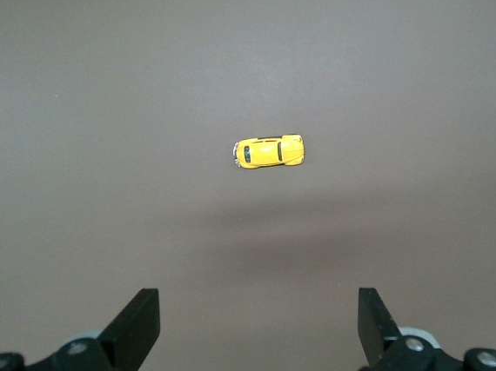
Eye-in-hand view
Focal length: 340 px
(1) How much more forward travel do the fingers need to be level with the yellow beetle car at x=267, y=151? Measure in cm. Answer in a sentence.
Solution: It's 35.6 cm.
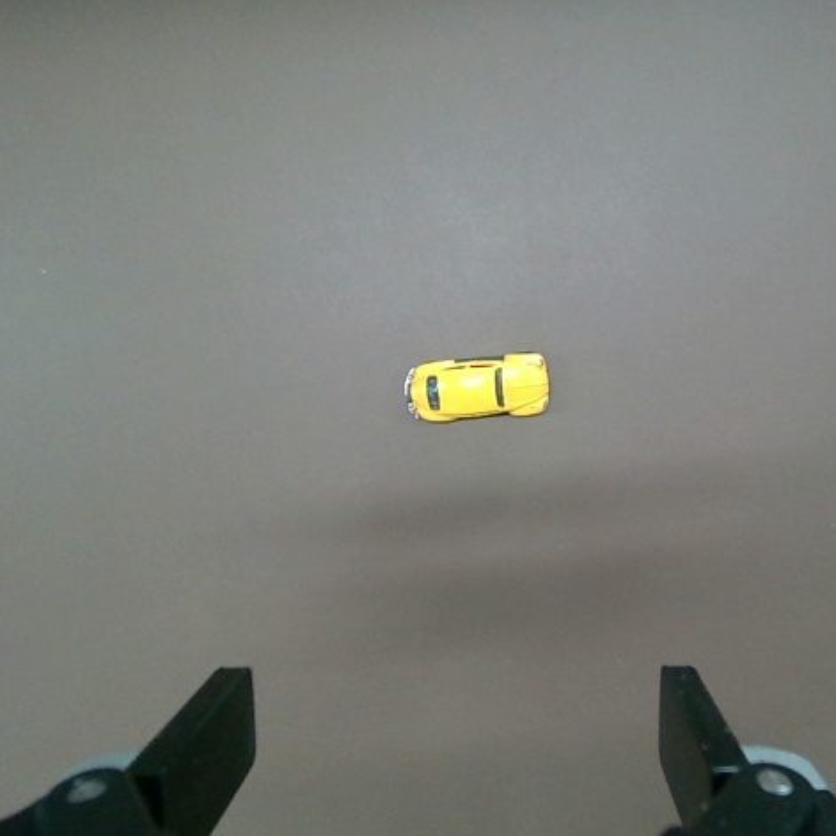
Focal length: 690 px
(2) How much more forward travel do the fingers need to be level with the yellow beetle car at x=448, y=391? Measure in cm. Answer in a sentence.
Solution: It's 35.6 cm.
